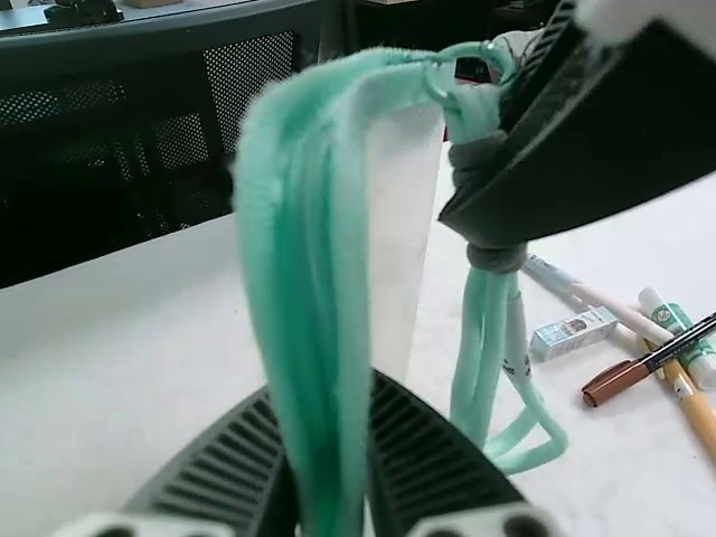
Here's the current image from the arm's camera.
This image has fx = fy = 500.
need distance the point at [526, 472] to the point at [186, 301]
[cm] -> They're about 27.8 cm apart.
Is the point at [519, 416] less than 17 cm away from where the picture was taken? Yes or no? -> no
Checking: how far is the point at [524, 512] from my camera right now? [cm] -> Close to 8.0 cm.
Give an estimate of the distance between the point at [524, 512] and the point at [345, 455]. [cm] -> They're about 3.6 cm apart.
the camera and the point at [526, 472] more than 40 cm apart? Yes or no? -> no
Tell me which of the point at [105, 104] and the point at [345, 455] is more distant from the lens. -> The point at [105, 104], by depth.
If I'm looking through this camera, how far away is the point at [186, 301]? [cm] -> Roughly 40.7 cm from the viewpoint.
